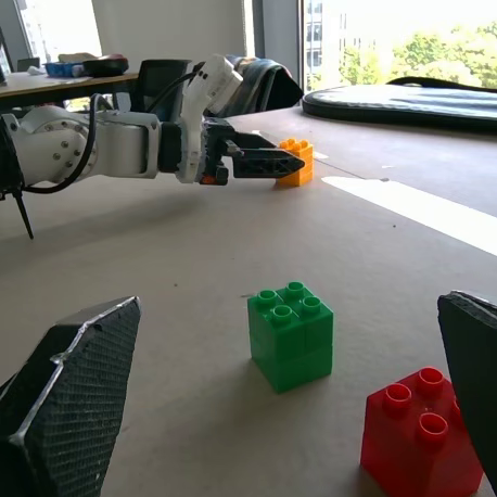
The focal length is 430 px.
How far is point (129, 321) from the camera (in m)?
0.094
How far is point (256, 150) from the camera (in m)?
0.424
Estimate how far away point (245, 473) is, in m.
0.166
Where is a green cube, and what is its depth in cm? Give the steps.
Location: (290, 335)
Endpoints: (278, 288), (306, 382)
Apparent span = sqrt((306 - 278)**2 + (382 - 288)**2) = 98 px
Physical span ~ 4.7 cm
Depth = focal length * physical span / apparent span = 430 * 4.7 / 98 = 20.6 cm
